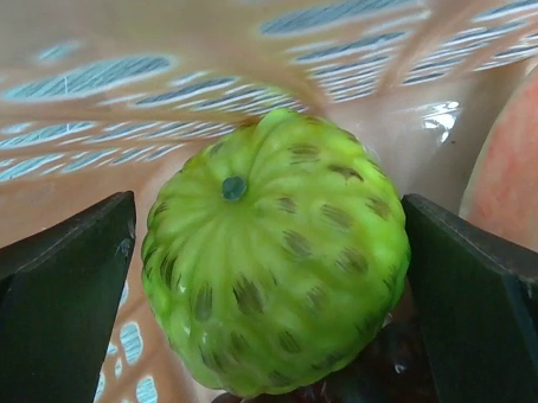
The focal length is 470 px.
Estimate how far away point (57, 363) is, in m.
0.097
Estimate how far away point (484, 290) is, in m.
0.090
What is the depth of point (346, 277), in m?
0.110
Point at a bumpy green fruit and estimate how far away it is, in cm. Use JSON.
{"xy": [276, 249], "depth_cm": 11.1}
